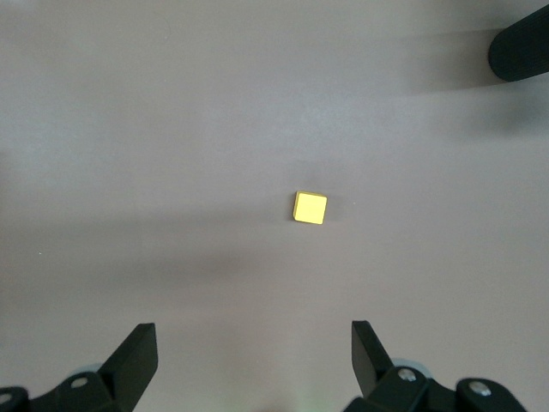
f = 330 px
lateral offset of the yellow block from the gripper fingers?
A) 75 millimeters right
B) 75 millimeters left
A) 75 millimeters right
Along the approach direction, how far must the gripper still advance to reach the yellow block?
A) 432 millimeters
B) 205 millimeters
A) 432 millimeters
